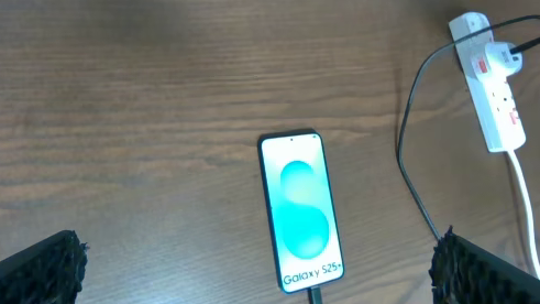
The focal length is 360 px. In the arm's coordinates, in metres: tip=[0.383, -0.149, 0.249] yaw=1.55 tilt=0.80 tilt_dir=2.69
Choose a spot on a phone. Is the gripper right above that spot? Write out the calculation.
Phone: at (291, 151)
Spot straight below the gripper: (148, 226)
Error right in the picture ≈ 0.141 m
Error up in the picture ≈ 0.078 m
Picture right, in the arm's axes = (cos(yaw), sin(yaw)) = (cos(1.55), sin(1.55)) = (0.021, 1.000)
Picture up, in the arm's axes = (-sin(yaw), cos(yaw)) = (-1.000, 0.021)
Move = error right × picture right + error up × picture up = 0.141 × (0.021, 1.000) + 0.078 × (-1.000, 0.021) = (-0.075, 0.143) m
New position = tip + move = (0.383, -0.149) + (-0.075, 0.143) = (0.308, -0.006) m
Distance to move = √((-0.075)² + 0.143²) = 0.161 m
Lined up (within 0.02 m)? 0.161 ≥ 0.02, so no
